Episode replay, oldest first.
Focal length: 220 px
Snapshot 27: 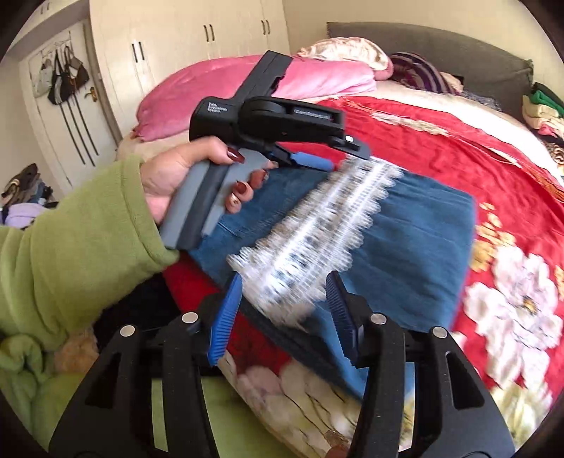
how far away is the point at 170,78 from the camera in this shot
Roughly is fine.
Depth: 26 inches.

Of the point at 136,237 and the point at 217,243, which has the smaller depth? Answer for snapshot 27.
The point at 136,237 is in front.

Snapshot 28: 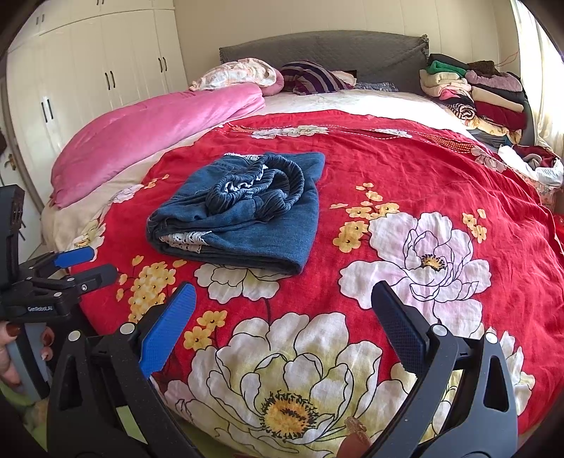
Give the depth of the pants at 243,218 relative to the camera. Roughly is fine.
9 inches.

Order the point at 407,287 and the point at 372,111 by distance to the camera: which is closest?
That would be the point at 407,287.

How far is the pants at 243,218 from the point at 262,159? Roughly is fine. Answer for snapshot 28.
I'd say 3 inches.

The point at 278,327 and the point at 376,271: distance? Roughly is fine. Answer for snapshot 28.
Somewhere around 4 inches.

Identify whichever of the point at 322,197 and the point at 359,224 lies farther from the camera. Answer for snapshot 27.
My answer is the point at 322,197.

